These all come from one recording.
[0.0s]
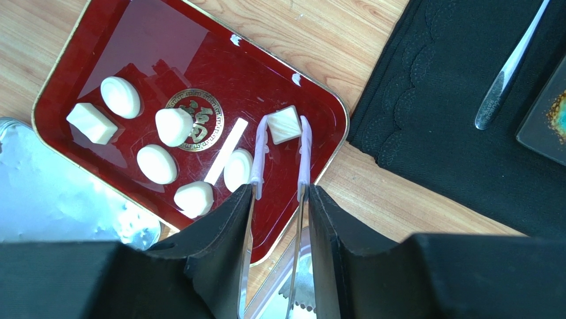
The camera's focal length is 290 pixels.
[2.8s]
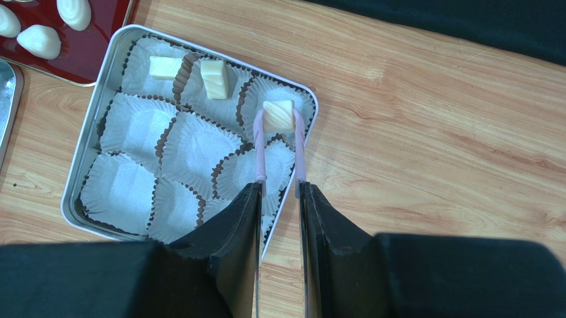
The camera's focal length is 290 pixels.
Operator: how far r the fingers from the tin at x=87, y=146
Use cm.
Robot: 19.6 centimetres
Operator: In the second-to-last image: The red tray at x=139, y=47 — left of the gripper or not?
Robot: yes
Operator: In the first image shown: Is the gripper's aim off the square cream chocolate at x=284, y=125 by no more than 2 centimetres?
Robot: no
